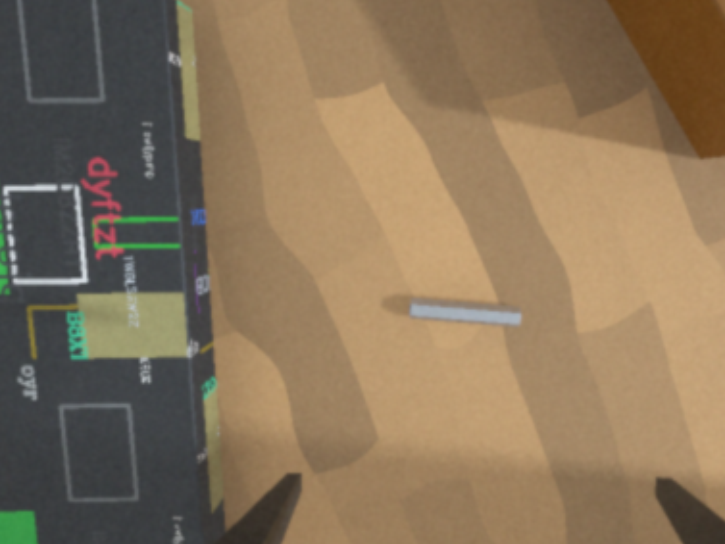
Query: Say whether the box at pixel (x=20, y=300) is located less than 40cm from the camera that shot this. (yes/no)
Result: Yes
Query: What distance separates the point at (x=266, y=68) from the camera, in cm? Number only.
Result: 26.7
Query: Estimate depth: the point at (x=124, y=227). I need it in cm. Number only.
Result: 25.5
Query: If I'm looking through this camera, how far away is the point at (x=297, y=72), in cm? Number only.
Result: 26.6
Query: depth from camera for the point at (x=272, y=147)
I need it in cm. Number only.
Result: 27.1
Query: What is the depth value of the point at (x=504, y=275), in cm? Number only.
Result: 26.6
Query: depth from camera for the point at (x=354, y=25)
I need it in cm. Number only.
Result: 26.0
